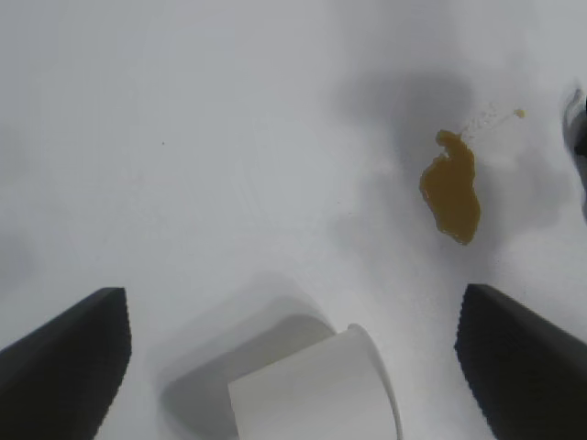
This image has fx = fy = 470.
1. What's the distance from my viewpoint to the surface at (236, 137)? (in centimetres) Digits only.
28.6
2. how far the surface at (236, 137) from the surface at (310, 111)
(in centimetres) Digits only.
5.3
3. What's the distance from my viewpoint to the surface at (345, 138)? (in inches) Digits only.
12.3
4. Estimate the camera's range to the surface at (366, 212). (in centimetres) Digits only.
31.7
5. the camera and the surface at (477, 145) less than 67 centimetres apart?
yes
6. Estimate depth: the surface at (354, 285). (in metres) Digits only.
0.310
